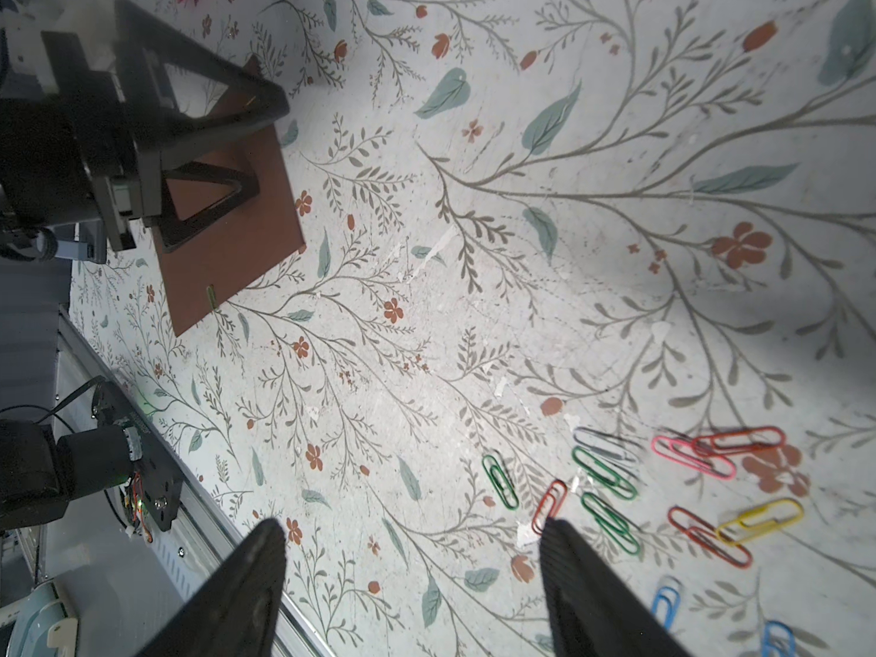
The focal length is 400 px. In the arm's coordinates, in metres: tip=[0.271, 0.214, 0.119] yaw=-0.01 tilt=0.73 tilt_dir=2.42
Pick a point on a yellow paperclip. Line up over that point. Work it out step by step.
Yellow paperclip: pixel (745, 531)
Going straight down, the gripper lands at: (549, 431)
Gap right in the picture ≈ 0.072 m
Gap up in the picture ≈ -0.022 m
Picture right, in the arm's axes = (cos(yaw), sin(yaw)) = (cos(-0.01), sin(-0.01)) = (1.000, -0.010)
Picture up, in the arm's axes = (-sin(yaw), cos(yaw)) = (0.010, 1.000)
Move = gap right × picture right + gap up × picture up = 0.072 × (1.000, -0.010) + (-0.022) × (0.010, 1.000) = (0.072, -0.023) m
Goal = tip + move = (0.271, 0.214) + (0.072, -0.023) = (0.343, 0.191) m
Distance to move = √(0.072² + (-0.023)²) = 0.076 m
Lined up before the move (within 0.02 m)? 0.076 ≥ 0.02, so no
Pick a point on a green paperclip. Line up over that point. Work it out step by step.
Green paperclip: pixel (491, 464)
Going straight down, the gripper lands at: (549, 431)
Gap right in the picture ≈ -0.030 m
Gap up in the picture ≈ -0.021 m
Picture right, in the arm's axes = (cos(yaw), sin(yaw)) = (cos(-0.01), sin(-0.01)) = (1.000, -0.010)
Picture up, in the arm's axes = (-sin(yaw), cos(yaw)) = (0.010, 1.000)
Move = gap right × picture right + gap up × picture up = -0.030 × (1.000, -0.010) + (-0.021) × (0.010, 1.000) = (-0.030, -0.021) m
Goal = tip + move = (0.271, 0.214) + (-0.030, -0.021) = (0.241, 0.193) m
Distance to move = √((-0.030)² + (-0.021)²) = 0.037 m
Lined up before the move (within 0.02 m)? 0.037 ≥ 0.02, so no
